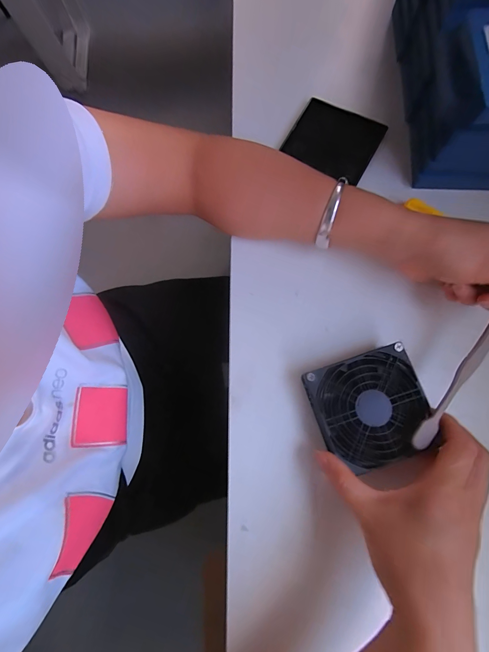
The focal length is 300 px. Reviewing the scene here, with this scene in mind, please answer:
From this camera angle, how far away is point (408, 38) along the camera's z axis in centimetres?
34.3

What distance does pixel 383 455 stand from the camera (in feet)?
0.809

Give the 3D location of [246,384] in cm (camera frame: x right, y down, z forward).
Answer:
(0.2, 5.8, 29.6)

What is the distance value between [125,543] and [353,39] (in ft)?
3.541

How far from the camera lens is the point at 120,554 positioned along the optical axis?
1.475 ft

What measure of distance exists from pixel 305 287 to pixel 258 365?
9.5cm

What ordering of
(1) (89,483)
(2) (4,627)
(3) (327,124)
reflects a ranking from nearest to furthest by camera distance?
(2) (4,627) → (1) (89,483) → (3) (327,124)

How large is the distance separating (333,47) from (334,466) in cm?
92.0

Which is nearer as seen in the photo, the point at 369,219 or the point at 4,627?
the point at 4,627

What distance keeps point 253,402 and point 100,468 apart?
147mm

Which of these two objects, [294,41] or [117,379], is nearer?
[117,379]

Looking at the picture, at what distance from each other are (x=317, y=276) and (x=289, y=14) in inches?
31.19

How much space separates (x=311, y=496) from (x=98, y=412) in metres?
0.209

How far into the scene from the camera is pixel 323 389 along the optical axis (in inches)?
10.33

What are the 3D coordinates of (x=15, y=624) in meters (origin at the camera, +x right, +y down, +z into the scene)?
(-0.129, 0.169, 0.167)

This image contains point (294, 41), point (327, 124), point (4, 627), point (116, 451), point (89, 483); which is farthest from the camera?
point (294, 41)

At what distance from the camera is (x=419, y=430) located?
0.781ft

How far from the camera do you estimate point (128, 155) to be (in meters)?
0.255

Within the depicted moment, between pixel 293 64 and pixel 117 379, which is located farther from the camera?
pixel 293 64

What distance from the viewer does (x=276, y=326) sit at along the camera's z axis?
1.009 ft

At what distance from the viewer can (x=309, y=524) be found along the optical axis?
258 mm

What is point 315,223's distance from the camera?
10.93 inches

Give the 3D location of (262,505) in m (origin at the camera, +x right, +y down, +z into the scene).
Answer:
(0.016, 0.165, 0.271)
